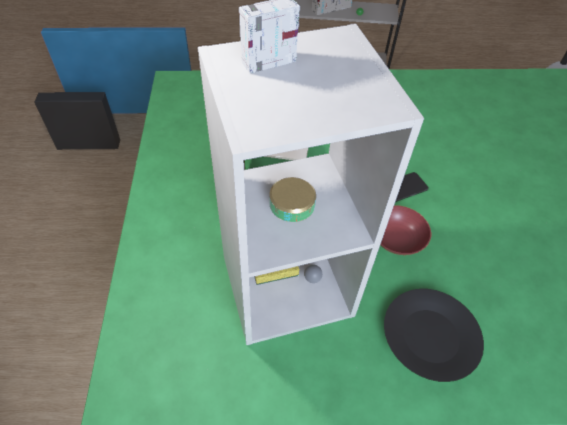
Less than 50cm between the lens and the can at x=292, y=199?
No.
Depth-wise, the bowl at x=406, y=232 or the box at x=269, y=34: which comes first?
Of the two, the bowl at x=406, y=232 and the box at x=269, y=34, the one nearest the camera is the box.
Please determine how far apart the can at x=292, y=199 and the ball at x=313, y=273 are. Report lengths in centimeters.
Taking depth into account, the can at x=292, y=199 and the ball at x=313, y=273 are 28.6cm apart.
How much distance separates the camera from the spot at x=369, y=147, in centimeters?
From the look of it, the spot at x=369, y=147 is 75.9cm from the camera.
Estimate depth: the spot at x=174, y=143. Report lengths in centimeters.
The spot at x=174, y=143 sits 138.4cm from the camera.
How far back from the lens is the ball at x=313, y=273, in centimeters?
The estimated depth of the ball at x=313, y=273 from the camera is 106.9cm.
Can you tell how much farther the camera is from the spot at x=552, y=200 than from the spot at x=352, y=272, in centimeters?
Behind the spot at x=352, y=272, at a greater camera distance, sits the spot at x=552, y=200, by 31.8cm.
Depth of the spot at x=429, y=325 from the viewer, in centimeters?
The range from the camera to the spot at x=429, y=325 is 105.6cm.
